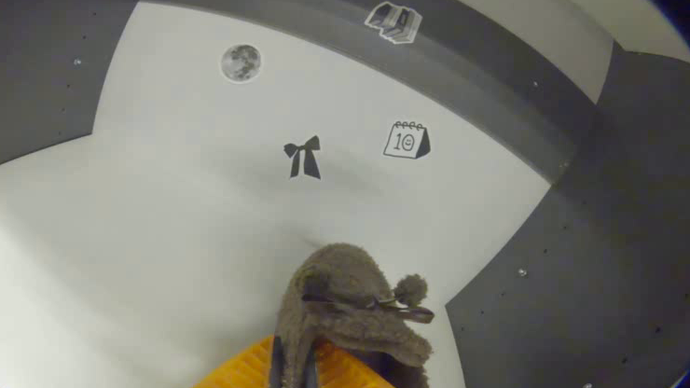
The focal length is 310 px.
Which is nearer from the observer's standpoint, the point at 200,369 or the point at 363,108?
the point at 200,369

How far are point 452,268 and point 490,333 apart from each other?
0.090 m

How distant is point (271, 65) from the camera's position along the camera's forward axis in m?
0.220

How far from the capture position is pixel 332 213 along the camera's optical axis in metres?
0.278

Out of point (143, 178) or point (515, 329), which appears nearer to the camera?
point (515, 329)

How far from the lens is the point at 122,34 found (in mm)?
201

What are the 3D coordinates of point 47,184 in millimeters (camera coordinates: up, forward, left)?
(20, 170, 269)

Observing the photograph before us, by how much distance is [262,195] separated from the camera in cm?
27.6

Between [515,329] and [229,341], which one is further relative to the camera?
[515,329]

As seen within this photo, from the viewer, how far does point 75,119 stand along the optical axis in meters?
0.207

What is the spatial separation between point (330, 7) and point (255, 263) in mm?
254

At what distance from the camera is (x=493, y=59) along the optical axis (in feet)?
0.685

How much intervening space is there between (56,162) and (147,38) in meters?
0.173

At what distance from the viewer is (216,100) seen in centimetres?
23.5

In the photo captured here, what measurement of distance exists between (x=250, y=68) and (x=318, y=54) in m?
0.058

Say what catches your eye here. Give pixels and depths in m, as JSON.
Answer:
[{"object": "fuzzy brown shoe", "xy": [351, 310], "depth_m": 0.126}, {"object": "white shelf", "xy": [85, 268], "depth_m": 0.137}]

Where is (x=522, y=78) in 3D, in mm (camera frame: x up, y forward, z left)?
(117, 211, -162)

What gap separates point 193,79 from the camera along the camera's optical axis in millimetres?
225
